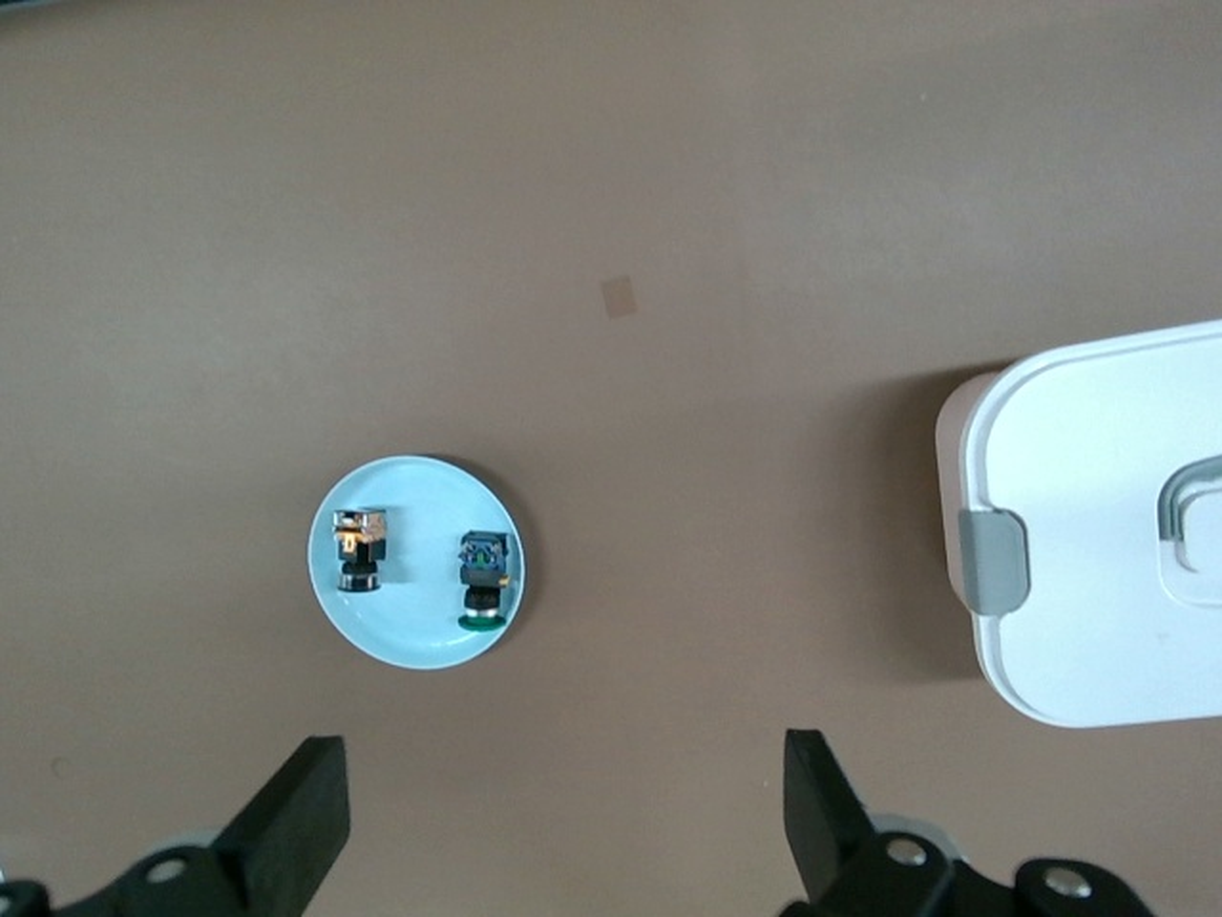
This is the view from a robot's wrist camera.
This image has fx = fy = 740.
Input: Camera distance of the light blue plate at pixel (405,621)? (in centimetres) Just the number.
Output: 64.2
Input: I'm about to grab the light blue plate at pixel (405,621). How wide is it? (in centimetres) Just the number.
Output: 18.6
